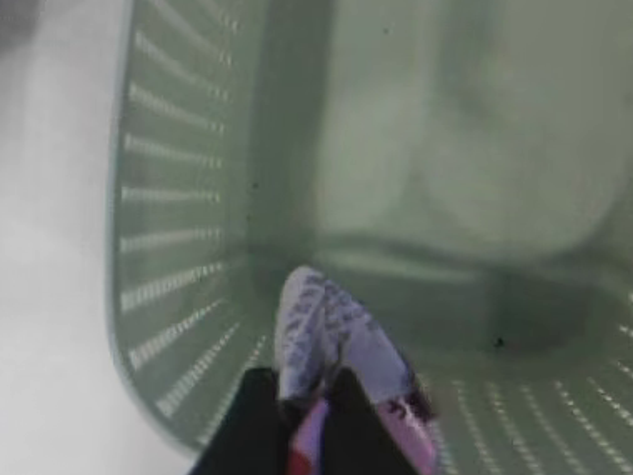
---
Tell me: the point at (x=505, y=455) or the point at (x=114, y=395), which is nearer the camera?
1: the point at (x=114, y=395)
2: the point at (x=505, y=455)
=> 2: the point at (x=505, y=455)
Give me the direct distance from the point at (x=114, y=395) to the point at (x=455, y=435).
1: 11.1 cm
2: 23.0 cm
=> 1: 11.1 cm
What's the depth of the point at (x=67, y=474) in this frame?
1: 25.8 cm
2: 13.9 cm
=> 1: 25.8 cm
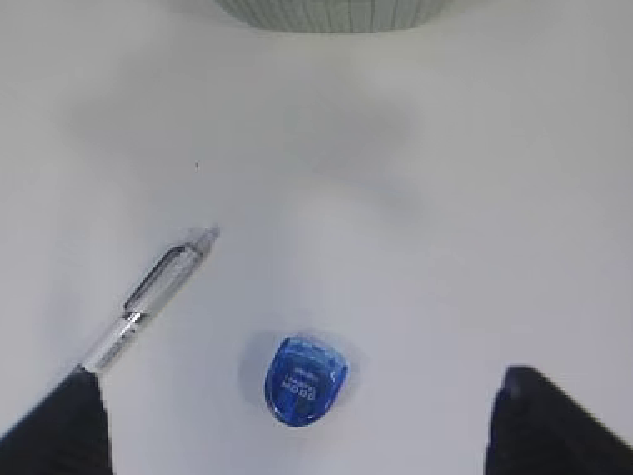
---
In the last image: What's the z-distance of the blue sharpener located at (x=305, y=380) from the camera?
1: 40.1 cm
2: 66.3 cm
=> 1: 40.1 cm
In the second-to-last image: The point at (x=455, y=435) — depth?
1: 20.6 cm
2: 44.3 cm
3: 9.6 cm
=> 1: 20.6 cm
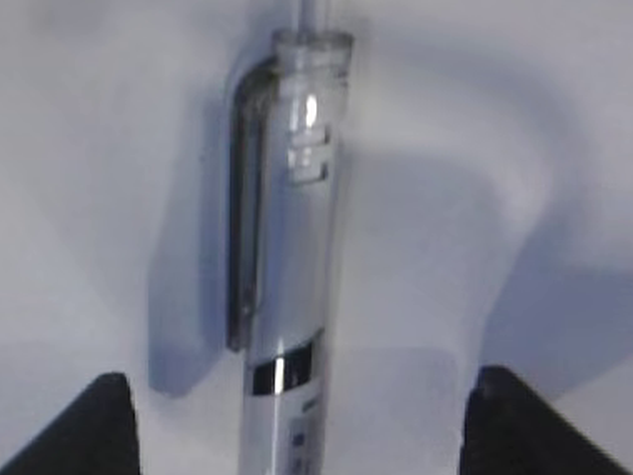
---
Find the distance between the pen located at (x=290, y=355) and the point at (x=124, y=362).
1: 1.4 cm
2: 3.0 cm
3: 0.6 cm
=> 2: 3.0 cm
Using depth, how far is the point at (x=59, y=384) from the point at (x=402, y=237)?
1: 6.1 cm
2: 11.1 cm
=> 1: 6.1 cm
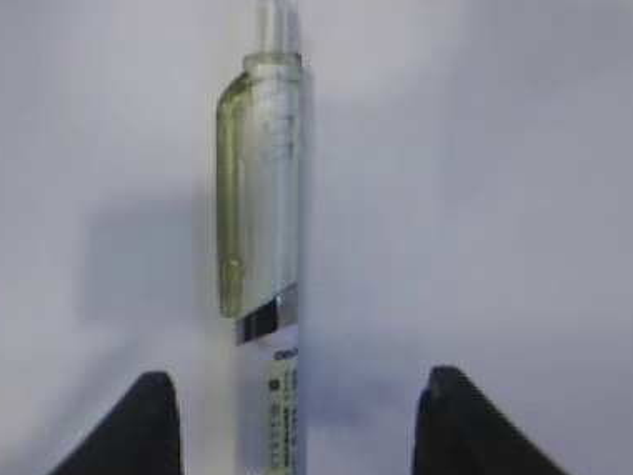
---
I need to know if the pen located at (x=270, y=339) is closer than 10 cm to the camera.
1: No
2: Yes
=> 1: No
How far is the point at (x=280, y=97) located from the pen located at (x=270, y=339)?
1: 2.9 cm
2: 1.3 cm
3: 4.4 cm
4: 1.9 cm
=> 3: 4.4 cm
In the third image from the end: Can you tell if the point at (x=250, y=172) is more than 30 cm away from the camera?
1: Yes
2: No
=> 1: Yes
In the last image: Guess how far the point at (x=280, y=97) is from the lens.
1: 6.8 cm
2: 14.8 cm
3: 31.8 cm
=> 2: 14.8 cm
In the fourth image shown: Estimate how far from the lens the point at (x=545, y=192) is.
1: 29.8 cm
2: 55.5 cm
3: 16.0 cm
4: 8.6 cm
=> 3: 16.0 cm
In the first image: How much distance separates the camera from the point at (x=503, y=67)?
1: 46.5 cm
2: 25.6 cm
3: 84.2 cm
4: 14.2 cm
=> 2: 25.6 cm
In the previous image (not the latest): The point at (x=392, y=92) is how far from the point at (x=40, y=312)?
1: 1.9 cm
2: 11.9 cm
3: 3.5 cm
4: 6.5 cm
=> 4: 6.5 cm
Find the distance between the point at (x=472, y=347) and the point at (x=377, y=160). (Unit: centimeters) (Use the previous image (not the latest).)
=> 3.2 cm
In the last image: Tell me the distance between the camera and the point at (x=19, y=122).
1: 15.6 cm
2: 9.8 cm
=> 1: 15.6 cm
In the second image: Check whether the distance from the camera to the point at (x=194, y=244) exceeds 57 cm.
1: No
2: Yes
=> 1: No
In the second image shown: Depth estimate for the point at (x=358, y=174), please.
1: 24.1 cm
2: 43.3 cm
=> 2: 43.3 cm
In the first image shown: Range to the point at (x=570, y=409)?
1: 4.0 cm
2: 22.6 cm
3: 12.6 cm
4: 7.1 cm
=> 2: 22.6 cm
